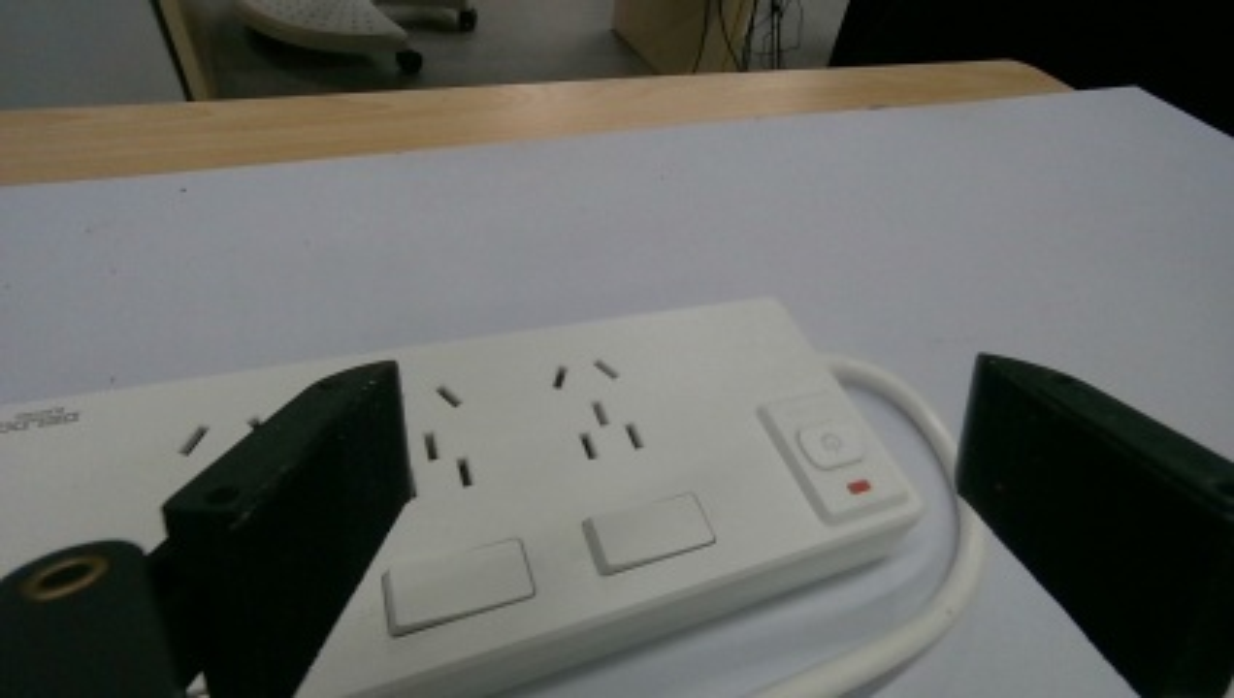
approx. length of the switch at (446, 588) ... 3 cm
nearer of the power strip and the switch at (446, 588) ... The switch
